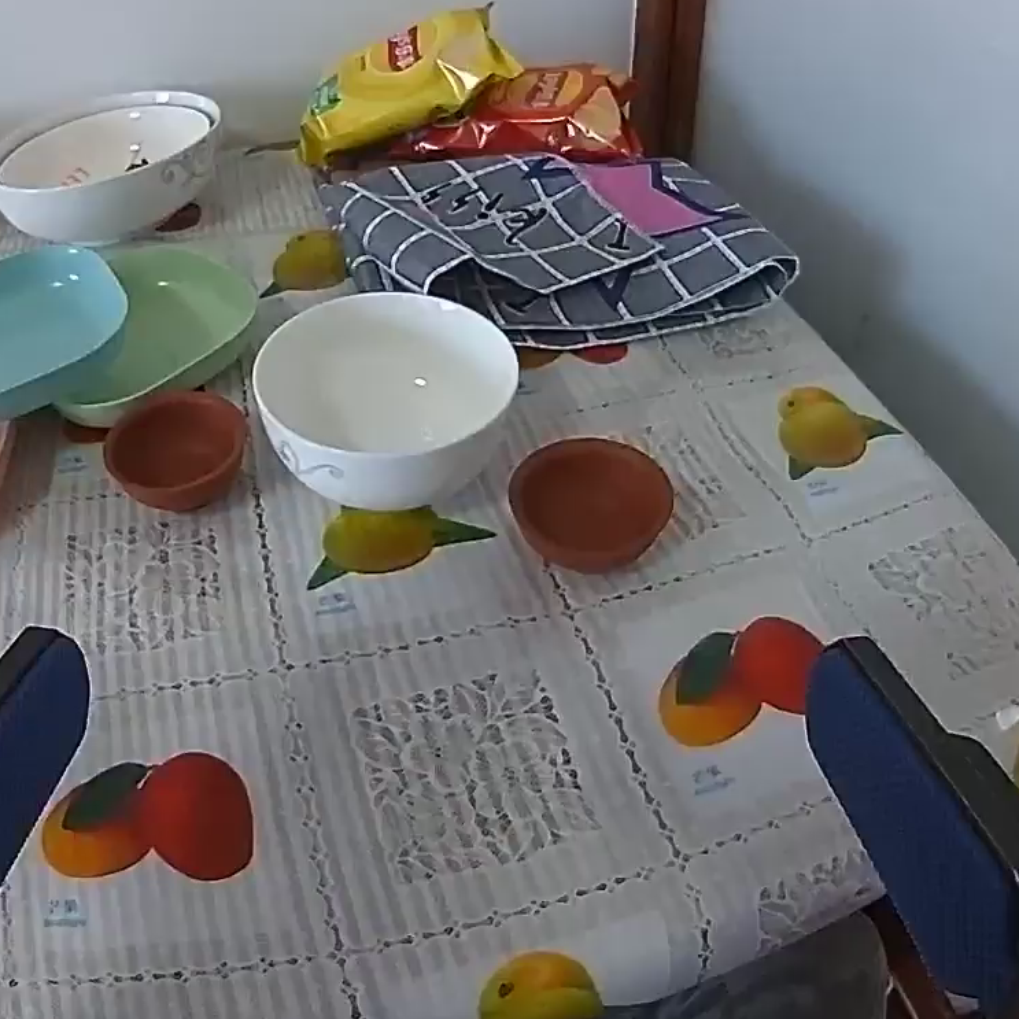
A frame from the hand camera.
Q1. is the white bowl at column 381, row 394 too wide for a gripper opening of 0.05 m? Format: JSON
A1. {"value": true}

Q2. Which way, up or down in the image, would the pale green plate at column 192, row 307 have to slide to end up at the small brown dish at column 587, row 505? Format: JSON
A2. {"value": "down"}

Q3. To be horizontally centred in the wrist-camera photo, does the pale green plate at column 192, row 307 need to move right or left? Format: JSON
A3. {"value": "right"}

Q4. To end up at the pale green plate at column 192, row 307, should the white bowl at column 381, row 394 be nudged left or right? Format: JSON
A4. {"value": "left"}

